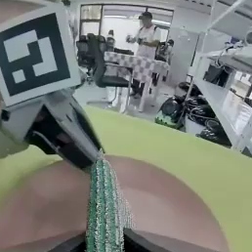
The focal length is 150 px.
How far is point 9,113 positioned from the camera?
0.101 m

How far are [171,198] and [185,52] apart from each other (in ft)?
17.249

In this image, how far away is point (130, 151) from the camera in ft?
0.959

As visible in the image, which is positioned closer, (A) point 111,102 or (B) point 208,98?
(B) point 208,98

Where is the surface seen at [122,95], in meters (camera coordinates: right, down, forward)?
(-0.060, -0.587, 2.852)

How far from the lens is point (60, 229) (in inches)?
4.73

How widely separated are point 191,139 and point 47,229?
1.220 ft

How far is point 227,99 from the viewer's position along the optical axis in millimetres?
1392

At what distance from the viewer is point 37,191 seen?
14.2cm

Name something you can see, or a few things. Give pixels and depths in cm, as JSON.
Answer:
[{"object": "plate", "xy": [180, 202], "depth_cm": 16.8}, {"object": "scrubber", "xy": [104, 231], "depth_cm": 7.3}]

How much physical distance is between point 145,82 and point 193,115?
0.794m

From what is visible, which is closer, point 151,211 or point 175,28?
point 151,211

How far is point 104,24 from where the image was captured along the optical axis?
197.47 inches

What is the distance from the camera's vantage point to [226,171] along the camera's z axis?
288 mm

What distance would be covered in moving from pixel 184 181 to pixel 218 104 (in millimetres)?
1027

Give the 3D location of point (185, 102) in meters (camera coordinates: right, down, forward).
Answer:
(0.774, -0.316, 1.940)

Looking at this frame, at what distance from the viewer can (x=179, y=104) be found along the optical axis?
6.311ft

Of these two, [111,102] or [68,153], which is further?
[111,102]
